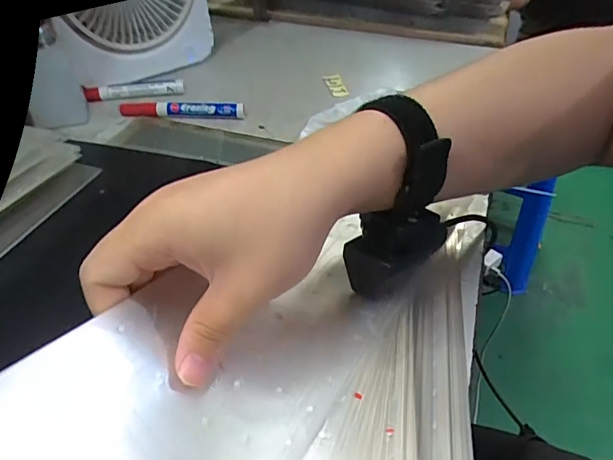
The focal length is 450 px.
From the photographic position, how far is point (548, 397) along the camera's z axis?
1505mm

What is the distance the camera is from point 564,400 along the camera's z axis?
1518 mm

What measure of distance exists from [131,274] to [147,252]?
1.4cm

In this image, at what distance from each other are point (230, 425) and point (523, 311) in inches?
58.64

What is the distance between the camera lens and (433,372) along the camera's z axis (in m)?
0.26

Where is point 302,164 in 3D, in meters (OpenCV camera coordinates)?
(-0.002, -0.031, 0.212)

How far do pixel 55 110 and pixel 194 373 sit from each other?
0.40 meters

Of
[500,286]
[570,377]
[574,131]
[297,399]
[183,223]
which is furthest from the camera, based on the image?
[570,377]

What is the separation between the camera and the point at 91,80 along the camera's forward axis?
0.57 meters

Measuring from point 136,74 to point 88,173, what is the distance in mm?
209

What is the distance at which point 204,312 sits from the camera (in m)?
0.21

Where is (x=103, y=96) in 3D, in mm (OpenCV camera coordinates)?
(-245, -161, 543)

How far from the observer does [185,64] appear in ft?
2.03

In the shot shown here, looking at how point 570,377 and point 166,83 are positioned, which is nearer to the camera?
point 166,83

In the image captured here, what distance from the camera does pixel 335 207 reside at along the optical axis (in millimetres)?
207

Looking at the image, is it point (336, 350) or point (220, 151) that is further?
point (220, 151)

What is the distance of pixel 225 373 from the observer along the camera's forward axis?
226 mm

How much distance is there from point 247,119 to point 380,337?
33.7cm

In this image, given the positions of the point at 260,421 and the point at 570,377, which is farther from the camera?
the point at 570,377

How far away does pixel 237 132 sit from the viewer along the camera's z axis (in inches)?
19.49

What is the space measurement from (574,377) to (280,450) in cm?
166.8

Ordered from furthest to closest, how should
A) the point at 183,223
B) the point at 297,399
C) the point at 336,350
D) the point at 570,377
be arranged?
the point at 570,377 > the point at 336,350 > the point at 297,399 > the point at 183,223

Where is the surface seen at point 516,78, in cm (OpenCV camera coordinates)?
(13.1, -9.5, 28.3)
